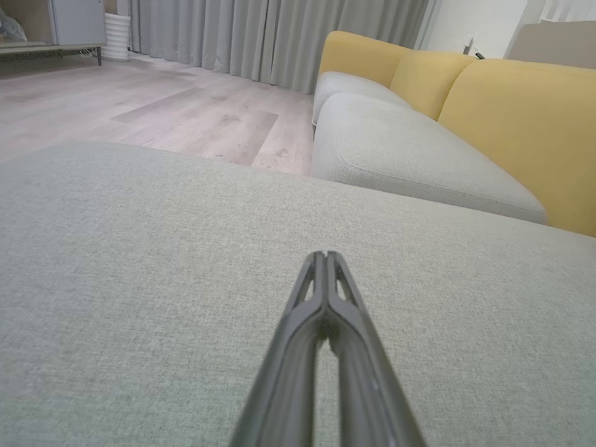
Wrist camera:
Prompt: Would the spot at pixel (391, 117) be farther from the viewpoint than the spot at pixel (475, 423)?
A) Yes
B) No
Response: A

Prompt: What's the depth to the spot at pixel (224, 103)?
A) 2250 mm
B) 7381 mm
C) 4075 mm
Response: A

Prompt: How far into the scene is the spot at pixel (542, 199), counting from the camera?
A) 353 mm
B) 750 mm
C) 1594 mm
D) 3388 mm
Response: B

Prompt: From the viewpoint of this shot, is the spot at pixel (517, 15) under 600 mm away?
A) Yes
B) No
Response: B

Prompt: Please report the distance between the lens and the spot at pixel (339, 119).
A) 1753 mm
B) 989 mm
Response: B

